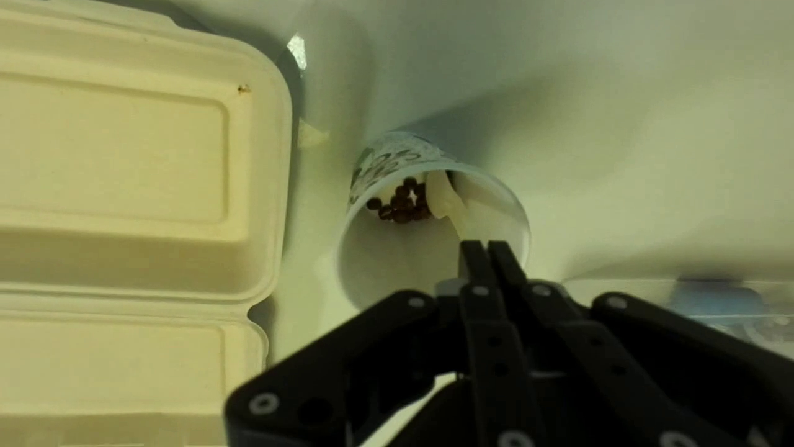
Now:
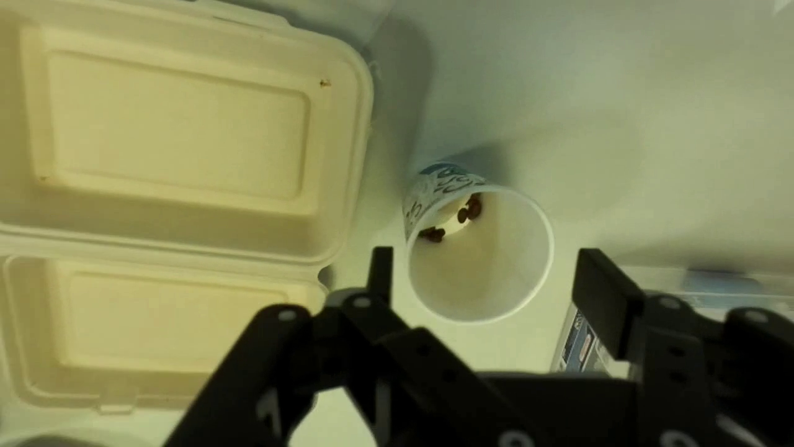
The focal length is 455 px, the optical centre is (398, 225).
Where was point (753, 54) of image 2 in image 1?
[753, 36]
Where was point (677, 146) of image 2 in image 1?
[665, 146]
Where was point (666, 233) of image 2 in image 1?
[653, 242]
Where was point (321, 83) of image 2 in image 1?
[239, 89]
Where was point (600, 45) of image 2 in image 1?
[573, 32]
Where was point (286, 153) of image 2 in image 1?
[205, 171]
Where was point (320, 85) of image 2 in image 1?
[238, 91]
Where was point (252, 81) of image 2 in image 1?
[153, 89]
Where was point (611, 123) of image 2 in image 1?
[588, 123]
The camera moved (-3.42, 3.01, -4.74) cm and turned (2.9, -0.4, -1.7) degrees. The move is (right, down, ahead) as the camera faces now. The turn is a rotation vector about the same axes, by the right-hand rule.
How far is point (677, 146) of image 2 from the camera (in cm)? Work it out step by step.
In image 1: (665, 146)
Lens distortion: small
Without the rotation = (665, 146) rotated by (-2.9, 0.4, 1.7) degrees = (669, 177)
Parallax in y = 177 - 146 = 31 px
Pixels from centre = 177 - 225 = -48 px
Depth = (focal length * move down - pixels from centre * move ahead) / parallax = (455 * 3.01 - (-48) * (-4.74)) / 31 = (1369.55 - 227.52) / 31 = 1142.03 / 31 = 36.8 cm
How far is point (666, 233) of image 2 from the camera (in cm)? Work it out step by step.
In image 1: (653, 242)
Lens distortion: small
Without the rotation = (653, 242) rotated by (-2.9, 0.4, 1.7) degrees = (657, 273)
Parallax in y = 273 - 233 = 40 px
Pixels from centre = 273 - 225 = 48 px
Depth = (focal length * move down - pixels from centre * move ahead) / parallax = (455 * 3.01 - 48 * (-4.74)) / 40 = (1369.55 - (-227.52)) / 40 = 1597.07 / 40 = 39.9 cm
